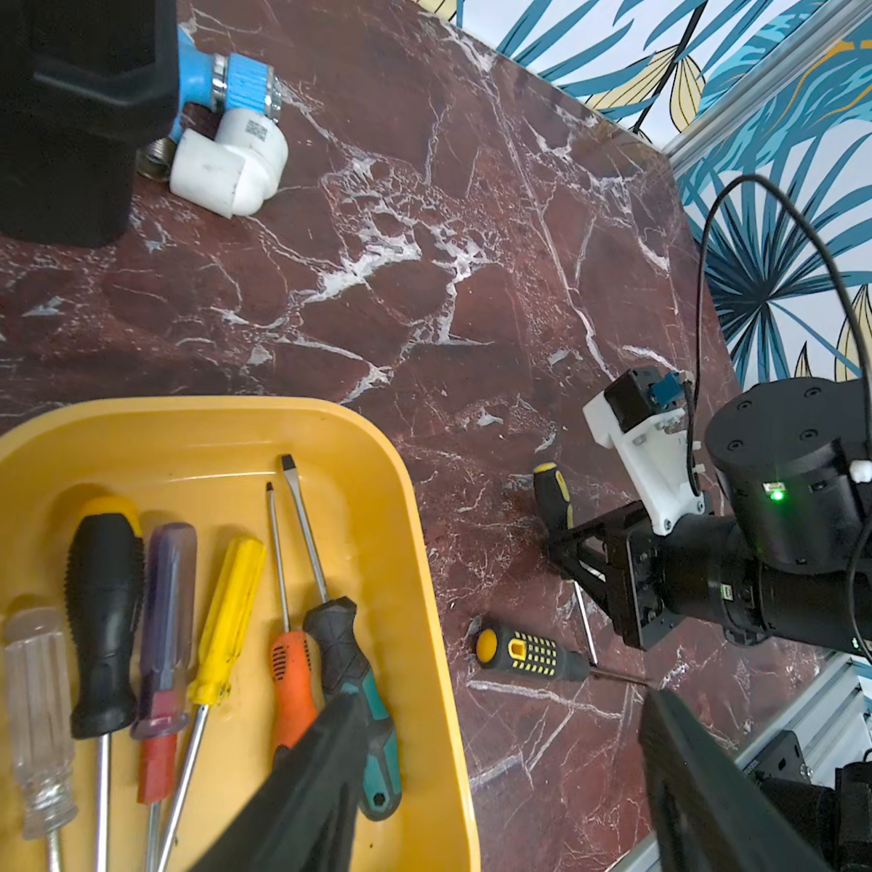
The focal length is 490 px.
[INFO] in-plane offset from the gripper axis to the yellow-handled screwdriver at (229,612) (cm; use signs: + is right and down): -12.5, 8.2
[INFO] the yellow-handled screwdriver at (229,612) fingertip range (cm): 18.2
